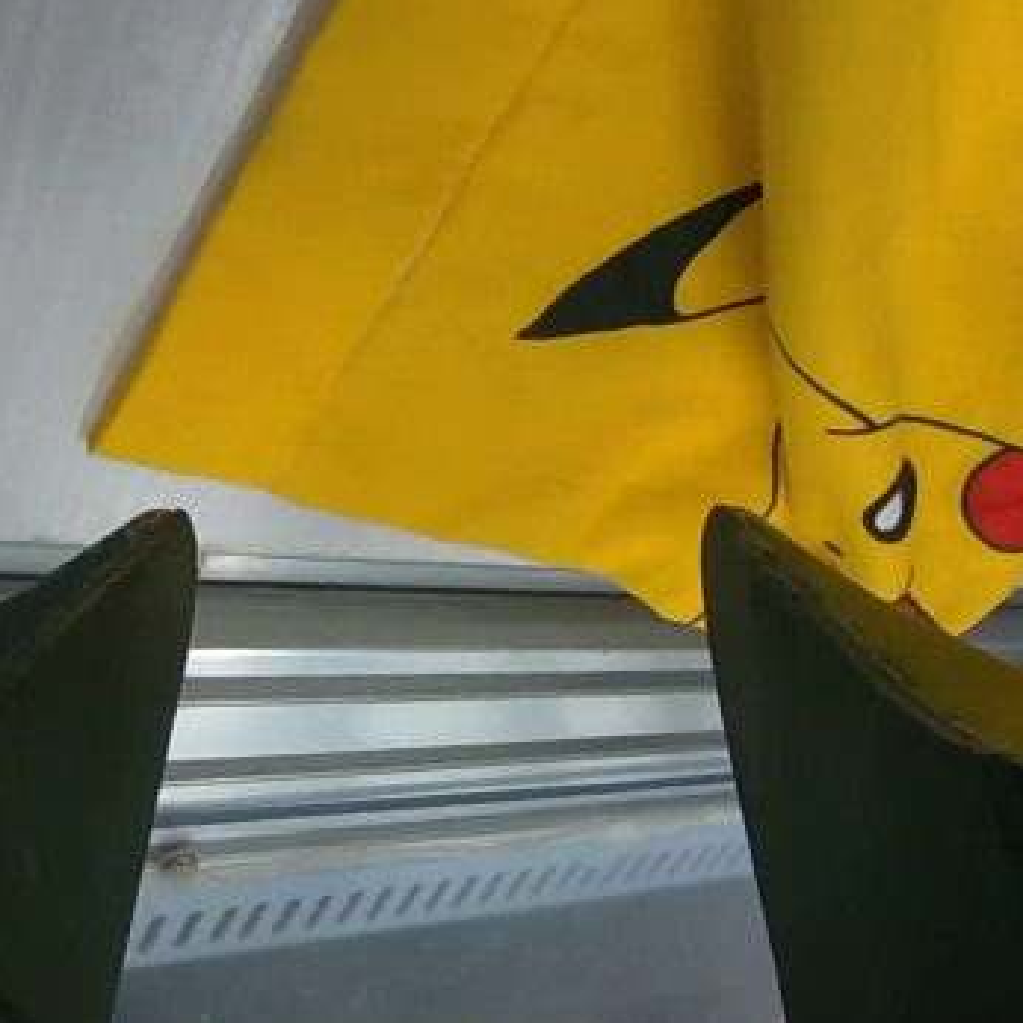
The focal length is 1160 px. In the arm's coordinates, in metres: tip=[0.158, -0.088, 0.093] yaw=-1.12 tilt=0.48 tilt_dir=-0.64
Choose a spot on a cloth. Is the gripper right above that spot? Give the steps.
Cloth: at (823, 93)
Going straight down, the gripper lands at: (261, 226)
Gap right in the image ≈ 0.118 m
Gap up in the image ≈ 0.004 m
Image right, in the arm's axes = (cos(yaw), sin(yaw)) = (cos(-1.12), sin(-1.12)) = (0.436, -0.900)
Image up, in the arm's axes = (-sin(yaw), cos(yaw)) = (0.900, 0.436)
Move = gap right · image right + gap up · image up = 0.118 · (0.436, -0.900) + 0.004 · (0.900, 0.436) = (0.055, -0.104) m
Goal = tip + move = (0.158, -0.088) + (0.055, -0.104) = (0.213, -0.192) m
Distance to move = √(0.055² + (-0.104)²) = 0.118 m
Lined up (within 0.02 m)? 0.118 ≥ 0.02, so no
